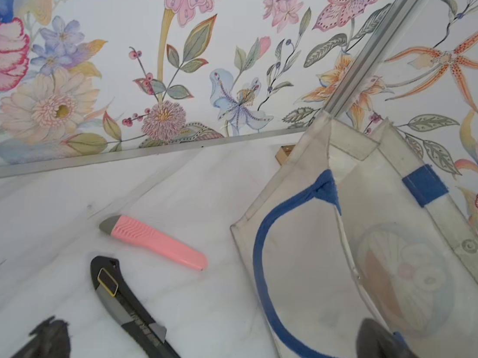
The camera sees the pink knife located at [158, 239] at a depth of 42 cm.
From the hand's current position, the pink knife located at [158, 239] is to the left.
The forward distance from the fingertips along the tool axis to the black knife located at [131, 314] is 17 cm.
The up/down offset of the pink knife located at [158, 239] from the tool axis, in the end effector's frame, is 18 cm down.
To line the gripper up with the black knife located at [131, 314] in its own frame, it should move 10 cm to the left and 20 cm down.
